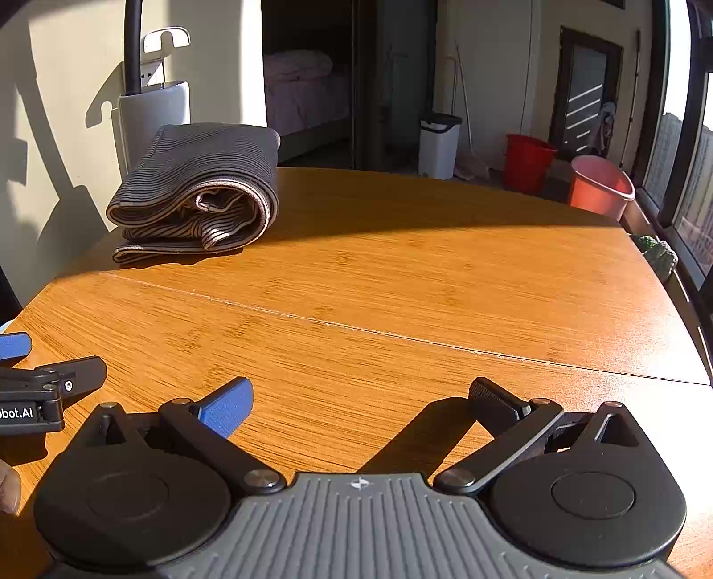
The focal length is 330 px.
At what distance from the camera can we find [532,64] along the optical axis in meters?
1.452

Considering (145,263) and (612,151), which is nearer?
(145,263)

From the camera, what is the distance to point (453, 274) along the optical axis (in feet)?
0.732

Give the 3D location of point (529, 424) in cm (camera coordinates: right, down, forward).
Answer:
(4.3, 3.1, 7.2)

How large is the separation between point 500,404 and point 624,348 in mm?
147

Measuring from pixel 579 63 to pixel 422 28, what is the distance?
102.0cm

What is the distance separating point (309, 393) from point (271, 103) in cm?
180.5

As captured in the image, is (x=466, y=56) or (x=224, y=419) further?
(x=466, y=56)

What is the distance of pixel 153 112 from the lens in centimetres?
31.1

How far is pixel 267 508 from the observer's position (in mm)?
49

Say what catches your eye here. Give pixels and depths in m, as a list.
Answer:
- white bin (439,145): 1.621 m
- pink basin (601,187): 1.235 m
- red bucket (527,162): 1.607 m

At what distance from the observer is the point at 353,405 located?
14.7 centimetres

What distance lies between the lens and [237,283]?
216 millimetres

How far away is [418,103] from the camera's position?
6.122 feet

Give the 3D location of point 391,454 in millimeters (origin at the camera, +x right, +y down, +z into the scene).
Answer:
(13, 64, 128)

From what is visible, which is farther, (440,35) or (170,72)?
(440,35)

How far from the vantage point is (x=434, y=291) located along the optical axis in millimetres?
208

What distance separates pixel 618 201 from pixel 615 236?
1.456 metres
